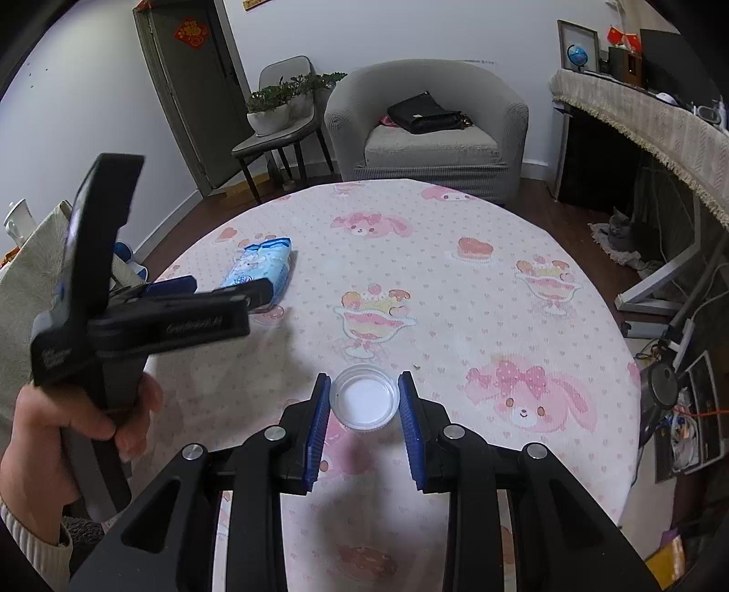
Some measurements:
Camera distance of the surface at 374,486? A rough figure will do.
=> I'd say 0.12 m.
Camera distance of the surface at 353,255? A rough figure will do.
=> I'd say 0.24 m.
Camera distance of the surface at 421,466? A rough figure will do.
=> I'd say 0.06 m.
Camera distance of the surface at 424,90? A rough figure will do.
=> I'd say 1.00 m.
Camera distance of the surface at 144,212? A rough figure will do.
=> I'd say 1.52 m.
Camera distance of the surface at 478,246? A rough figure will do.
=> I'd say 0.22 m.
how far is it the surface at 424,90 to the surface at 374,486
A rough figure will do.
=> About 1.45 m apart.
